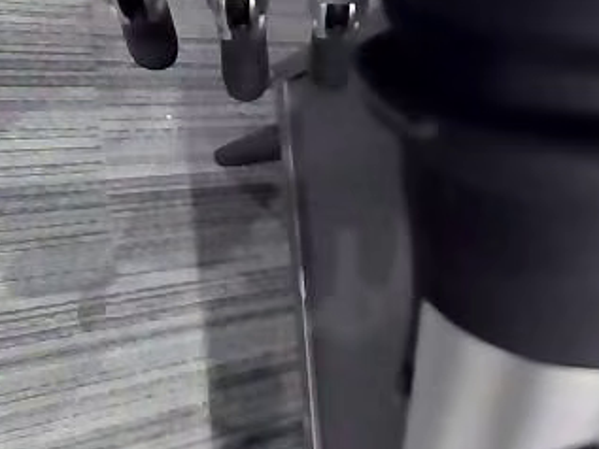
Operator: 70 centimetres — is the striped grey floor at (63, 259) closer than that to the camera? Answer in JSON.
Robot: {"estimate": true}
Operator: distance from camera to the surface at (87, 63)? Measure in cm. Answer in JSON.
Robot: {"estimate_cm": 52.9}
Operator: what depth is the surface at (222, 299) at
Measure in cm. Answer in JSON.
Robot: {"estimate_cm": 60.3}
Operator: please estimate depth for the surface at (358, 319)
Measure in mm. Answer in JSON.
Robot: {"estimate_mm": 375}
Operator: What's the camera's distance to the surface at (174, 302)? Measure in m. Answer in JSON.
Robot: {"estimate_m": 0.581}
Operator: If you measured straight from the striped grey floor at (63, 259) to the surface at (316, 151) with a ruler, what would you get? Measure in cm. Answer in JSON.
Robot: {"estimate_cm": 27.2}
